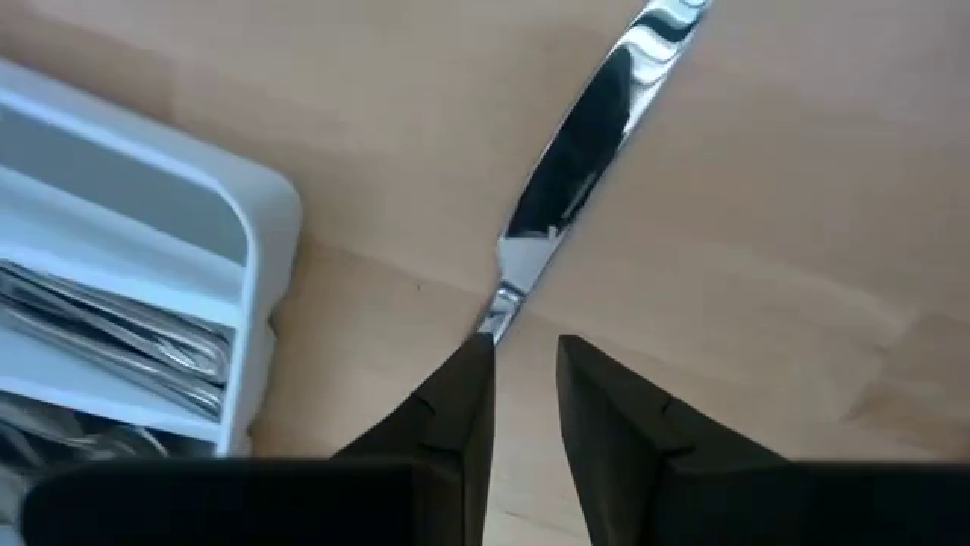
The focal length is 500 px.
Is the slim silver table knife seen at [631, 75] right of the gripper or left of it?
right
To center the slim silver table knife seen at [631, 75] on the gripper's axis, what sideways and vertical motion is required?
right by 3.4 cm, then up by 6.0 cm
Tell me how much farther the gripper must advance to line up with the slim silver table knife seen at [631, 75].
6.4 cm
